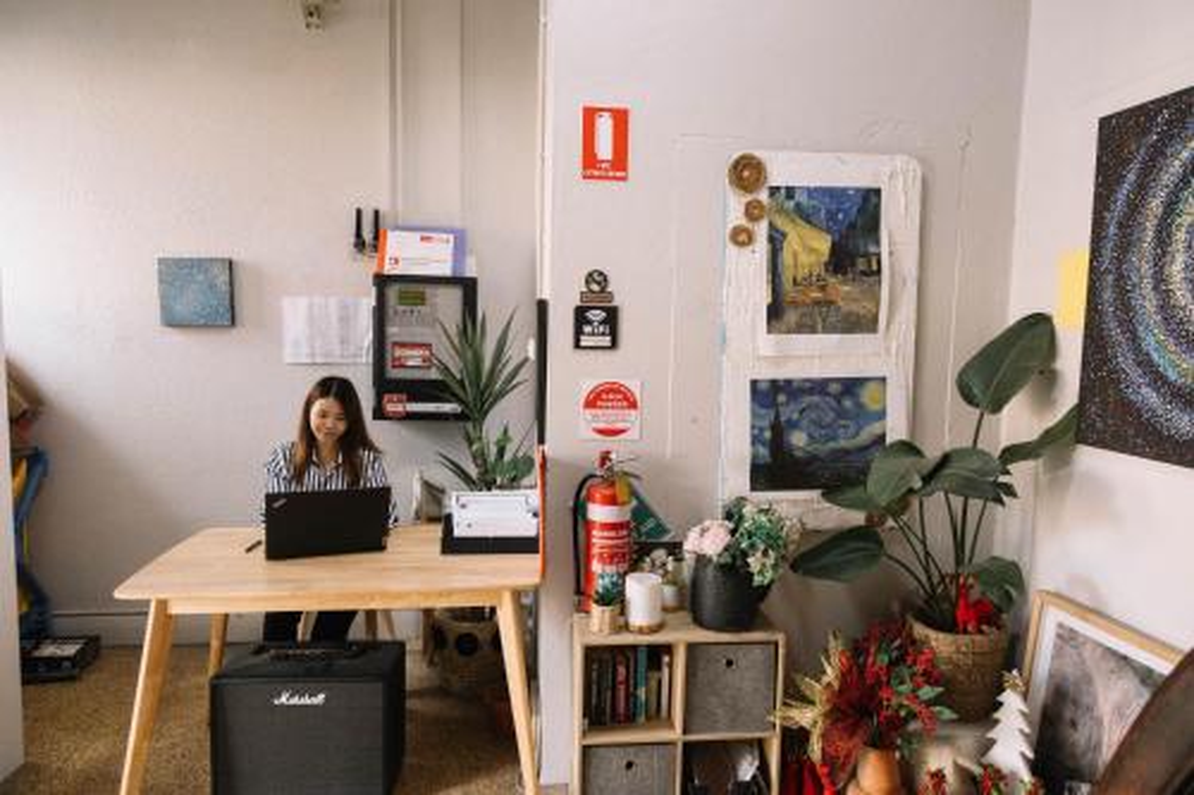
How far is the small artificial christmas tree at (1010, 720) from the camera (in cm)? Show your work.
Edges: (1020, 675), (1001, 774)
Physical span ≈ 25.2 cm
Apparent span = sqrt((1020 - 1001)^2 + (774 - 675)^2) = 101 px
Focal length ≈ 730 px
Depth = focal length * physical span / apparent span = 730 * 25.2 / 101 = 182.1 cm
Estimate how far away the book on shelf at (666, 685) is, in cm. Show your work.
Edges: (665, 651), (665, 720)
Physical span ≈ 19.3 cm
Apparent span = 720 - 651 = 69 px
Depth = focal length * physical span / apparent span = 730 * 19.3 / 69 = 204.2 cm
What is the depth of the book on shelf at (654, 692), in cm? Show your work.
Edges: (655, 672), (652, 720)
Physical span ≈ 13.5 cm
Apparent span = sqrt((655 - 652)^2 + (720 - 672)^2) = 48 px
Depth = focal length * physical span / apparent span = 730 * 13.5 / 48 = 205.3 cm
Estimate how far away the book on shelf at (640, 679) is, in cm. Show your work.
Edges: (641, 646), (639, 721)
Physical span ≈ 21.0 cm
Apparent span = sqrt((641 - 639)^2 + (721 - 646)^2) = 75 px
Depth = focal length * physical span / apparent span = 730 * 21.0 / 75 = 204.4 cm
